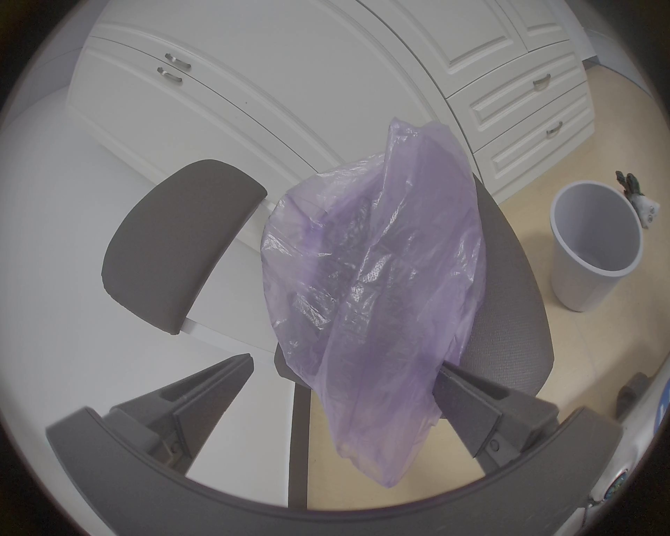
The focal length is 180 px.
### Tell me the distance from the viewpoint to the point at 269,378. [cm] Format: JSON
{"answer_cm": 66}

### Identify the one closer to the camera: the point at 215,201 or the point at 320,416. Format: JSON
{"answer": "point at 215,201"}

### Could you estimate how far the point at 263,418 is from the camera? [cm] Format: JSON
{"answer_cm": 55}

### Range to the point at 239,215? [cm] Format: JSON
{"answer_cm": 36}

